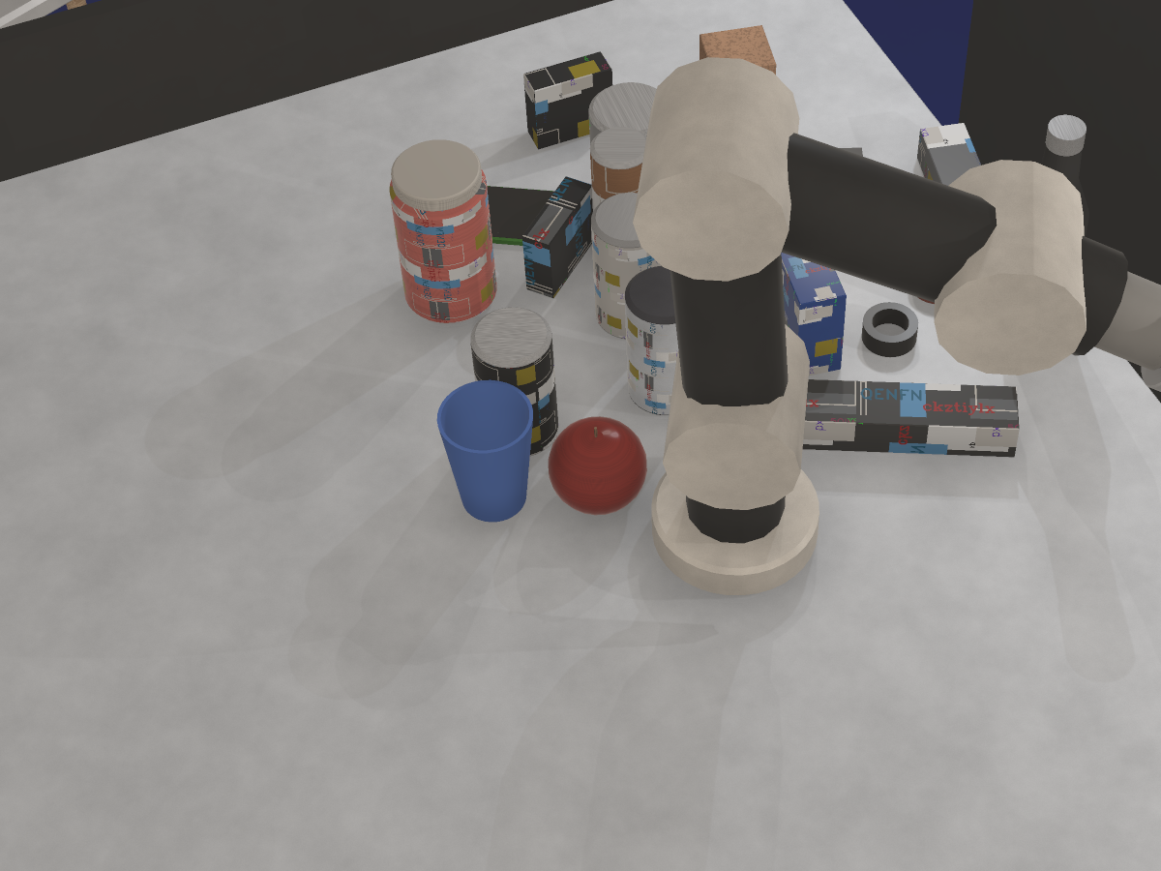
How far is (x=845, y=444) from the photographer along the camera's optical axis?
181.5cm

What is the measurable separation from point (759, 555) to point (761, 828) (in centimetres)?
22.7

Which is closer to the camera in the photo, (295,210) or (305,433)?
(305,433)

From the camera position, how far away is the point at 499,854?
1.591 m

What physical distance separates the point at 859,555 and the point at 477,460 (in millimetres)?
318

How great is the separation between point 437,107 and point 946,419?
629 mm

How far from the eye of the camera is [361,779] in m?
1.636

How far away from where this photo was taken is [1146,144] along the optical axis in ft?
7.163

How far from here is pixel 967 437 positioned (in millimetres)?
1796

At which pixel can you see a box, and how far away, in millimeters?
(911, 418), 1794 millimeters

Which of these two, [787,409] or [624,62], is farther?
[624,62]

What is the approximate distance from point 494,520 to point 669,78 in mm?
455

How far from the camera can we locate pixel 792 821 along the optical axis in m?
1.599

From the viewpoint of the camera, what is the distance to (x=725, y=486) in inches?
64.61

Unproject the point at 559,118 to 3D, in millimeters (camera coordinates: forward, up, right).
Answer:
(2057, 300, -20)

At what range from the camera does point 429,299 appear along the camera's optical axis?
190.8 cm

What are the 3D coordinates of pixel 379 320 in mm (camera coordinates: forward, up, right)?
(1941, 102, -179)

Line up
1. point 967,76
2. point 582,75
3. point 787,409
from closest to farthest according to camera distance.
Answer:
1. point 787,409
2. point 582,75
3. point 967,76
